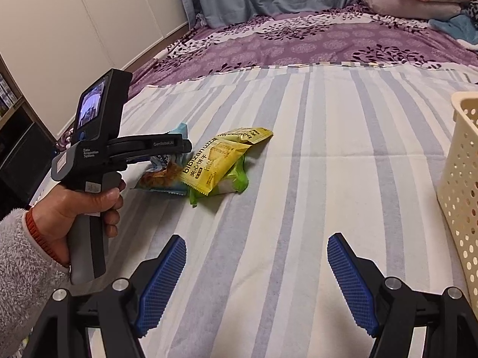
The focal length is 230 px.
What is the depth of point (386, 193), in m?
0.202
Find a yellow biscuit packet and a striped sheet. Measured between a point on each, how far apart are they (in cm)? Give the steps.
Yellow biscuit packet: pixel (210, 164), depth ≈ 24.4 cm
Striped sheet: pixel (258, 335), depth ≈ 14.7 cm
Difference across the image ≈ 14.3 cm
Depth difference = 24.4 − 14.7 = 9.7 cm
Straight-line distance = √(difference across the image² + depth difference²) = √(14.3² + 9.7²) = 17.3 cm
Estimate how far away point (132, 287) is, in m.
0.069
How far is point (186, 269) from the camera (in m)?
0.204
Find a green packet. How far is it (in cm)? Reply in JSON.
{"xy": [235, 181], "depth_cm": 24.8}
